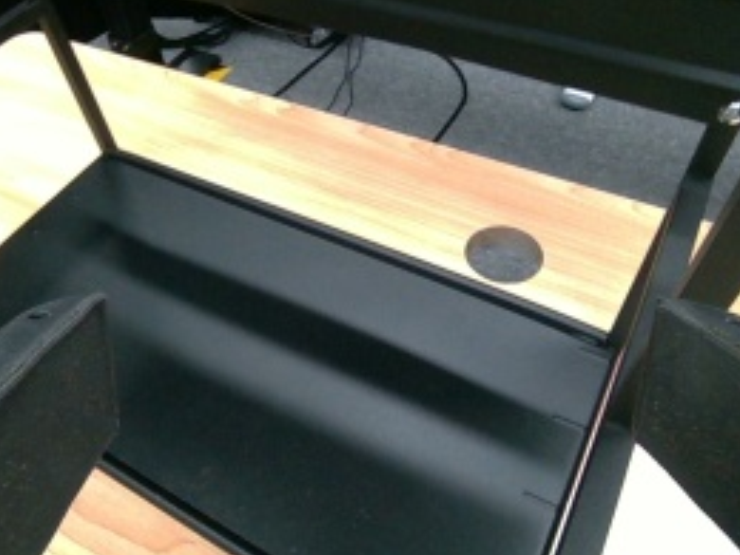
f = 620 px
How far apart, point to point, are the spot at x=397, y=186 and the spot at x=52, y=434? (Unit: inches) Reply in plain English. The segment joining the spot at x=397, y=186 and the spot at x=52, y=434 has a length of 14.3 inches.
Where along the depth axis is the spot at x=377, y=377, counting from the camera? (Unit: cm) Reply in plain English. The camera sees the spot at x=377, y=377 at a depth of 31.8 centimeters.
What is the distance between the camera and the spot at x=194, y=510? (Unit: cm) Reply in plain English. The estimated depth of the spot at x=194, y=510 from the camera is 27.7 centimeters.
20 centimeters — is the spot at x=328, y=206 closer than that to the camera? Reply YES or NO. NO
